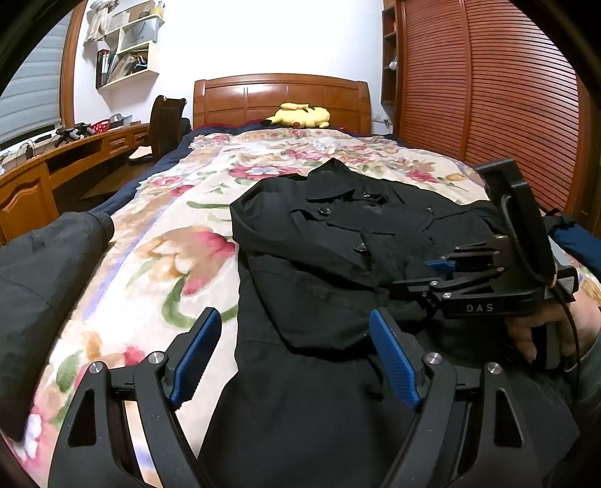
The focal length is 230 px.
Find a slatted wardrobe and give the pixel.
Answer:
[488,94]

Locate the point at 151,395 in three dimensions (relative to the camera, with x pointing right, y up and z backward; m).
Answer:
(-0.043, -0.044, -0.051)

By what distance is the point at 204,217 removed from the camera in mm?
370

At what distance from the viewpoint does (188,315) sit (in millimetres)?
201

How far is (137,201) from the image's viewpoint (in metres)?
0.467

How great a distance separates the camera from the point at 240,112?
1.478 metres

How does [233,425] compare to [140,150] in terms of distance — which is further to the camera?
[140,150]

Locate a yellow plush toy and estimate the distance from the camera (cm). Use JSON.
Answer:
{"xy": [300, 114], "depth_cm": 142.0}

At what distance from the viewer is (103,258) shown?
0.271 meters

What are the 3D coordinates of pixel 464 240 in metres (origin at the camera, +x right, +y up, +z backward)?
(0.287, 0.020, -0.313)

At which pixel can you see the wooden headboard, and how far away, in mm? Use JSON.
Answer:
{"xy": [281, 97], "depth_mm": 1477}

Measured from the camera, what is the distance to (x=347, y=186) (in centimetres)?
46.4

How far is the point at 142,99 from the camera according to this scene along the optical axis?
1317mm

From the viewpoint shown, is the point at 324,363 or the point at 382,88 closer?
the point at 324,363

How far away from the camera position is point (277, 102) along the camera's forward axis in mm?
1486

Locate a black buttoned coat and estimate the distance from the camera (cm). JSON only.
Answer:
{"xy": [338, 240], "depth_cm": 30.9}

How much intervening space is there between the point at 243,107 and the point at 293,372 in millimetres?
1798

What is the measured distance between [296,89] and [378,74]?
2.521ft

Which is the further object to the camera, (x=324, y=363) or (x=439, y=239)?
(x=439, y=239)

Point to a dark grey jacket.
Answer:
[41,270]

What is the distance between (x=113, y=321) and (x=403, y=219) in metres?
0.442

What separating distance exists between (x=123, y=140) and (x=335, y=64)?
1.711 metres
